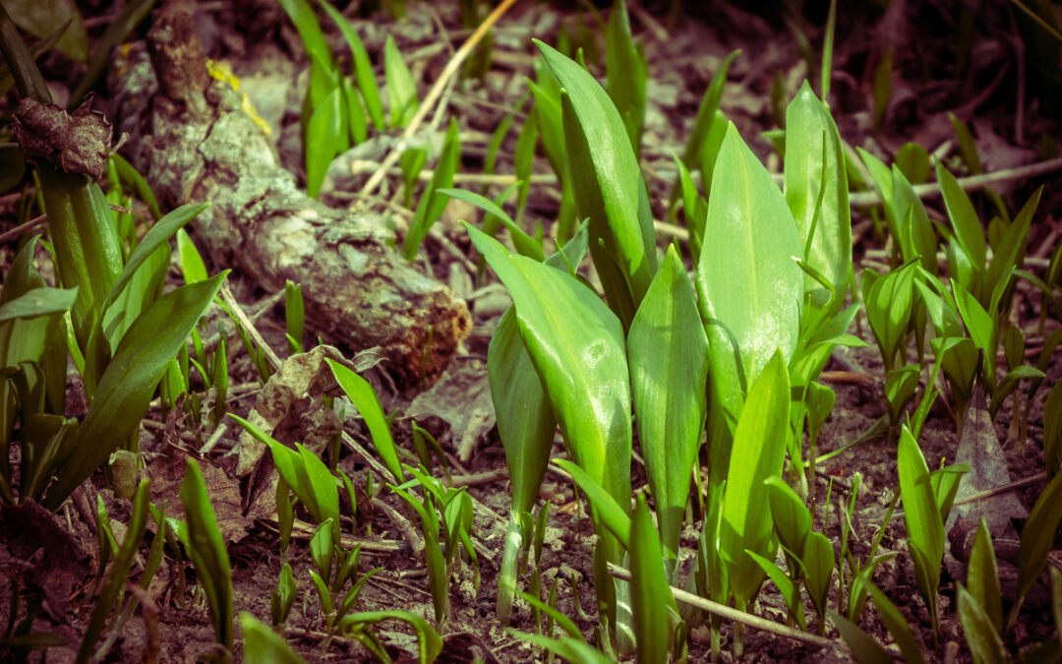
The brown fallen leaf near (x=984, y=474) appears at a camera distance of 21.6 in.
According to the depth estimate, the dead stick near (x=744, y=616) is 18.2 in from the camera.
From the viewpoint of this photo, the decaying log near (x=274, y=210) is 27.3 in away.
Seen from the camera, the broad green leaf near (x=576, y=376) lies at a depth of 18.6 in.
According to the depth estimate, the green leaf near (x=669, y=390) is 18.9 in from the camera.
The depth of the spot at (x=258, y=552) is 20.7 in.
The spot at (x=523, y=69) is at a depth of 40.6 in.
